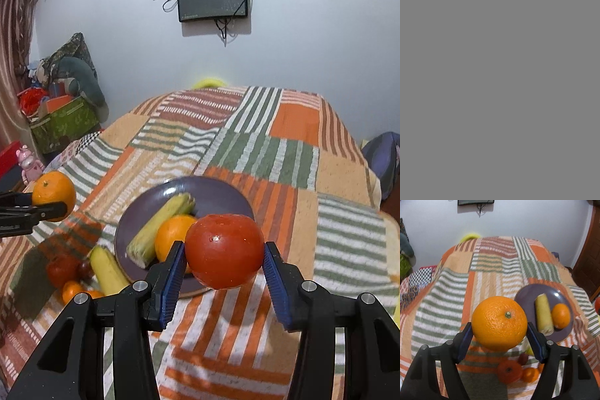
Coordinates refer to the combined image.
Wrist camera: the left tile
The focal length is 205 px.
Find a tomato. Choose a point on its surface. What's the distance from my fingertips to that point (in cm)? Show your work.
Where the fingertips would meet: pixel (224, 253), depth ≈ 12.9 cm
Tomato: pixel (224, 250), depth ≈ 9.6 cm
Ahead = object depth − fingertip depth = 9.6 − 12.9 = -3.3 cm
Right of the fingertips ≈ 0.0 cm
Down from the fingertips ≈ -1.1 cm
Distance = √(ahead² + right² + down²) = √((-3.3)² + 0.0² + (-1.1)²) = 3.5 cm
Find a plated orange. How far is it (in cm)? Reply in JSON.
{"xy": [170, 234], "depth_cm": 20.7}
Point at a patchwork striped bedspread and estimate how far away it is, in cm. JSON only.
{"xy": [295, 164], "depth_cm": 36.4}
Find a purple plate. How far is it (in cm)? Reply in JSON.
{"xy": [225, 193], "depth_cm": 29.7}
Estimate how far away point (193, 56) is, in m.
1.029
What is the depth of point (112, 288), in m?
0.180
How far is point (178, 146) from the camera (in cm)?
41.7
